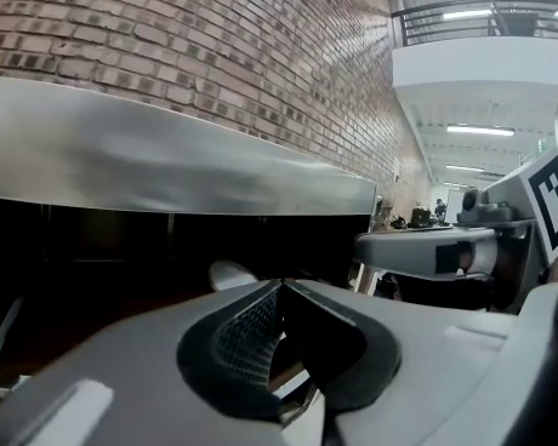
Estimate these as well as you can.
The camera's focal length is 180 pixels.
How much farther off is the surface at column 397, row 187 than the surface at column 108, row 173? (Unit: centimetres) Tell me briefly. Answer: By about 234.5 cm.
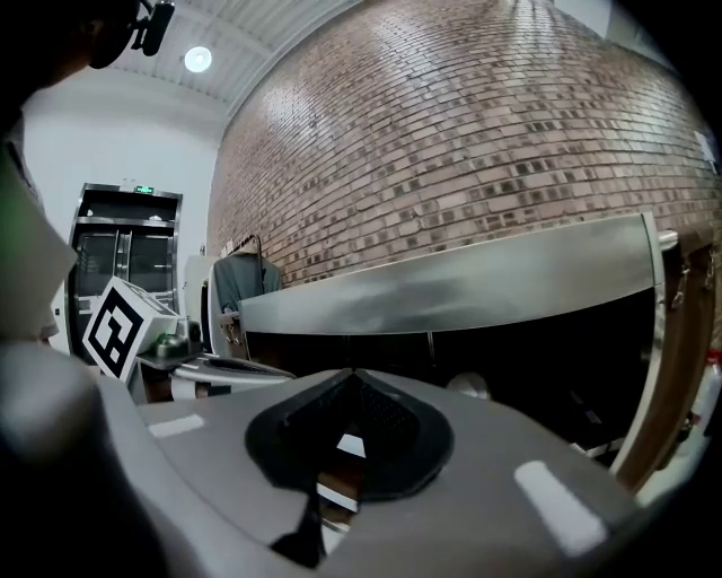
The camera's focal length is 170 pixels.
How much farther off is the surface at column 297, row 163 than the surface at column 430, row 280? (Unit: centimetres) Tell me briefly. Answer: By about 87.5 cm.
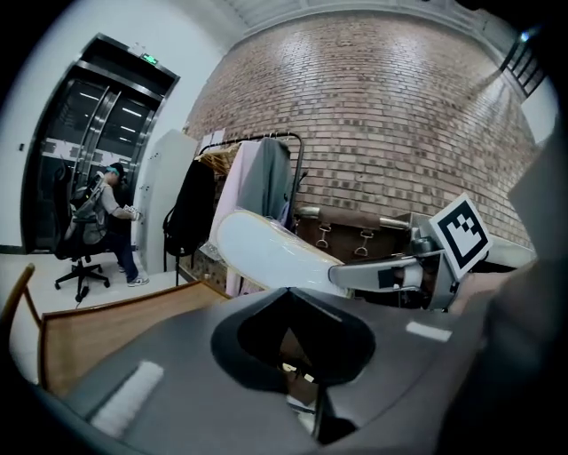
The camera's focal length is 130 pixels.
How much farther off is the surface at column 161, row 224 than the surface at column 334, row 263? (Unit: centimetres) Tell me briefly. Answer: By about 115.2 cm.
